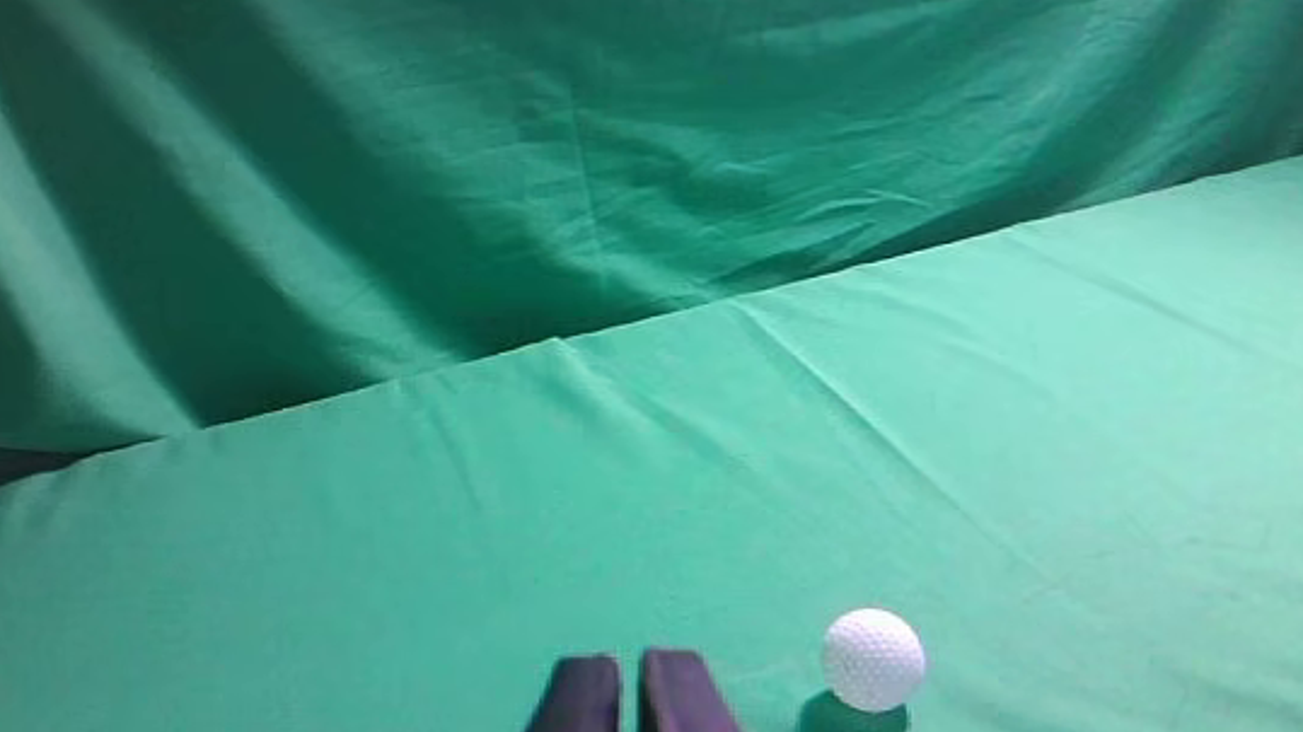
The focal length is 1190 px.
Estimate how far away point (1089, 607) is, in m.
0.521
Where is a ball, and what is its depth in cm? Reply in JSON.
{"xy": [871, 658], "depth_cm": 46.1}
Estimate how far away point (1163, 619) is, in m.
0.510
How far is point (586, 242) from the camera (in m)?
0.821
